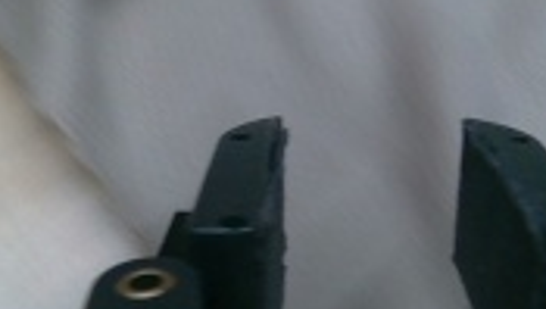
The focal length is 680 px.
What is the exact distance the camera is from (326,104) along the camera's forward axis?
0.158 meters

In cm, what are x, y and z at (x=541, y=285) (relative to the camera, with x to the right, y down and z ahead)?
(3.0, 1.4, 7.4)

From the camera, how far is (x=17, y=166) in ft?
0.494

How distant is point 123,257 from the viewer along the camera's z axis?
141 mm

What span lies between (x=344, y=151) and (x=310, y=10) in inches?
1.58

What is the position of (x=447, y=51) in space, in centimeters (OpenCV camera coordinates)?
(4.3, -2.5, 16.4)

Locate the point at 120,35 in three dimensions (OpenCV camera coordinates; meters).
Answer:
(-0.037, -0.029, 0.167)

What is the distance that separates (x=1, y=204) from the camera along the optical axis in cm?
14.7

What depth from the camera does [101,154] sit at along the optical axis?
0.499 ft

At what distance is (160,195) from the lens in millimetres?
147

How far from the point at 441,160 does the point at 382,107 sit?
1.9 cm

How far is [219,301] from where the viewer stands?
0.257 feet

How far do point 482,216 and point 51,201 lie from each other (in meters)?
0.093

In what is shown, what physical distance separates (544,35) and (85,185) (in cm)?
11.6

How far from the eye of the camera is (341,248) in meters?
0.142

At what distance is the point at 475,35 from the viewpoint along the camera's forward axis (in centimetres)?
16.6
